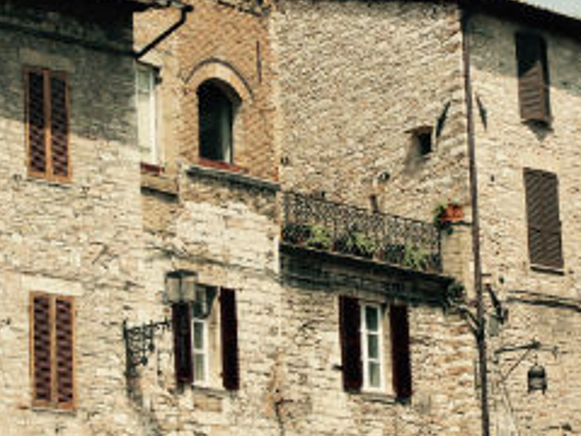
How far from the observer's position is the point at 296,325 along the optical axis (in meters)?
35.8

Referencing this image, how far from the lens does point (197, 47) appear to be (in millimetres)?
35220

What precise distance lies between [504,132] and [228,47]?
676 cm

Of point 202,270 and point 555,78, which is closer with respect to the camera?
point 202,270

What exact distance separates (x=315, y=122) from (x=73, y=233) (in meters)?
12.1

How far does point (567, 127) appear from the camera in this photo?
42.0 metres

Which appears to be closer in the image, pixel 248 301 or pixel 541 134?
pixel 248 301

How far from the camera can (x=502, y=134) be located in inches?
1599

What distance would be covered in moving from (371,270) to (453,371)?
2.50 meters

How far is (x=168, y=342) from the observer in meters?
32.8

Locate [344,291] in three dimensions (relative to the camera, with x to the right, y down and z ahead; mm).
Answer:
(849, 1149, 36875)

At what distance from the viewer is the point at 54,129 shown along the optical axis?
31442 mm

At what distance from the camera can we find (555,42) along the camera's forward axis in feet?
138

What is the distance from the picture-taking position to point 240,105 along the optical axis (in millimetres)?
35661

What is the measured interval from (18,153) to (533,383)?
11706mm

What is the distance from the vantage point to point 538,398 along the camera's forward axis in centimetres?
3961

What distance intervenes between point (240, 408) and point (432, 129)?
820cm

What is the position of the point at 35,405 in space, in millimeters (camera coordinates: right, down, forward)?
(-3242, 2381, 30237)

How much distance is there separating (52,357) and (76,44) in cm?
442

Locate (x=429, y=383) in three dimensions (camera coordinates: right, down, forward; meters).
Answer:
(2.26, 2.69, 38.47)

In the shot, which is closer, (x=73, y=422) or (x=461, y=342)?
(x=73, y=422)
